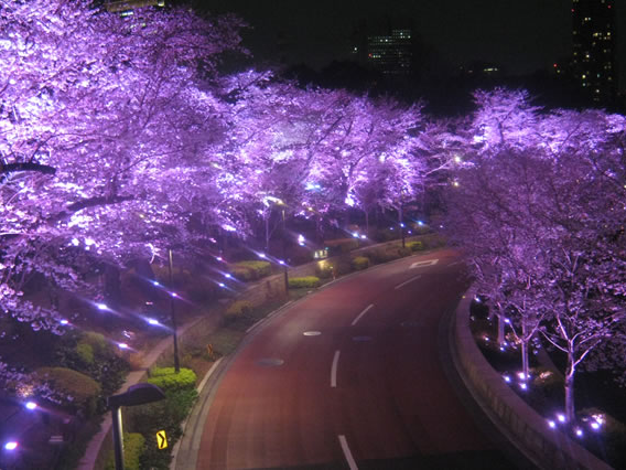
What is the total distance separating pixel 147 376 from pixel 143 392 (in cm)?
709

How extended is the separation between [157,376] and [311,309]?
1162cm

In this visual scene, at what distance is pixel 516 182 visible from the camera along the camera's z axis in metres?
13.5

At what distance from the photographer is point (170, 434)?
1210 centimetres

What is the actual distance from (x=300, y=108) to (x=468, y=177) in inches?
612

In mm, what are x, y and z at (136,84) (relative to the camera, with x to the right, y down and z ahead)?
(-4887, -4153, 14021)

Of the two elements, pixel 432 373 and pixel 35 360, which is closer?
pixel 35 360

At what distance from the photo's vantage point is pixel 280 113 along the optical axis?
29.3 m

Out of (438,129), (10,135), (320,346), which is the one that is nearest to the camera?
(10,135)

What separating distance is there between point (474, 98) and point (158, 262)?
1588 inches

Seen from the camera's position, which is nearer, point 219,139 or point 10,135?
point 10,135

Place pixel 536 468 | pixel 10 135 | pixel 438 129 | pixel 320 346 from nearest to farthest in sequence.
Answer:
pixel 10 135
pixel 536 468
pixel 320 346
pixel 438 129

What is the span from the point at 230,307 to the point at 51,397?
11738 mm

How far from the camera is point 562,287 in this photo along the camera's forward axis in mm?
12017

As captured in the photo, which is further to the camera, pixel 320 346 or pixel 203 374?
pixel 320 346

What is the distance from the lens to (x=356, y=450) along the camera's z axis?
11841 mm

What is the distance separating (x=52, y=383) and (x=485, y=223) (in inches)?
475

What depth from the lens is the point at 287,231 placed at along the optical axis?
130ft

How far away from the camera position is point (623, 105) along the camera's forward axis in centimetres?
7610

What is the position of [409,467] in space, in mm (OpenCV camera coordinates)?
(2064, 4980, 11084)

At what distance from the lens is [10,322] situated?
15075mm

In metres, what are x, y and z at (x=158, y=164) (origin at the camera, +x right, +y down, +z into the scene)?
(-4.30, -1.94, 14.10)

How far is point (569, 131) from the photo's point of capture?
4650 centimetres
